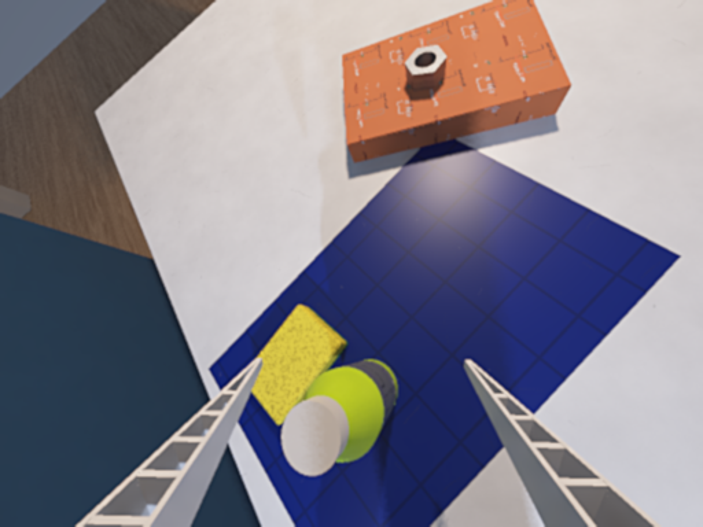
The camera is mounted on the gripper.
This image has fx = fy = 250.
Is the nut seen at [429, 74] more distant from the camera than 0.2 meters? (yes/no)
yes
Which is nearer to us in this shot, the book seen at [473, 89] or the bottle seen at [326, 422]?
bottle
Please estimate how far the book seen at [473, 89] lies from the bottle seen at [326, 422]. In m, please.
0.337
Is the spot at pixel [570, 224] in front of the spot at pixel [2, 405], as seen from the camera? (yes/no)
yes
